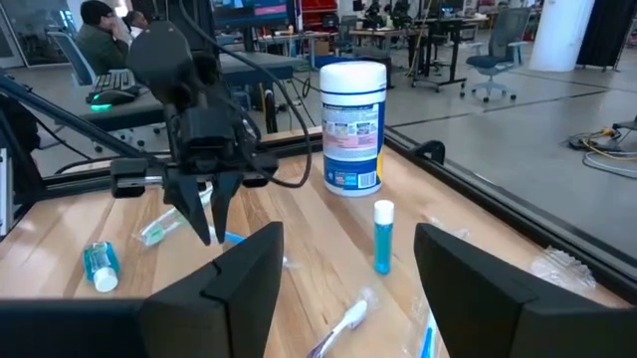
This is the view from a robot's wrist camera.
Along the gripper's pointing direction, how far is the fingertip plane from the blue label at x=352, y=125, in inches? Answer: About 16.1 in, forward only.
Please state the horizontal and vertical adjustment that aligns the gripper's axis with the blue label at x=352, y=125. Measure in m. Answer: It's 0.042 m to the right and 0.043 m down.
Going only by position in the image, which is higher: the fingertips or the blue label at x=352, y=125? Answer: In the image, the blue label at x=352, y=125 appears higher than the fingertips.
